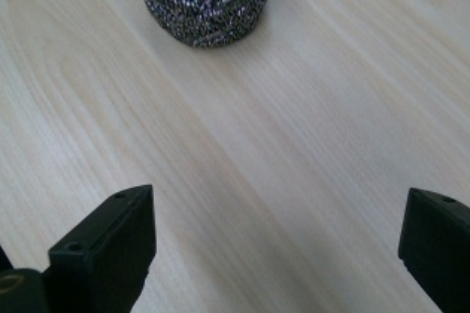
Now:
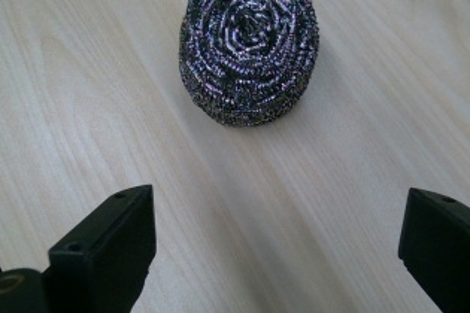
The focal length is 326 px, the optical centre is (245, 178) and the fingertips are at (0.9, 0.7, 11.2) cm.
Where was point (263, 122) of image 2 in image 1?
[232, 41]
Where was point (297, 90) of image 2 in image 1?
[261, 0]
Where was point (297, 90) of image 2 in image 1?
[261, 0]
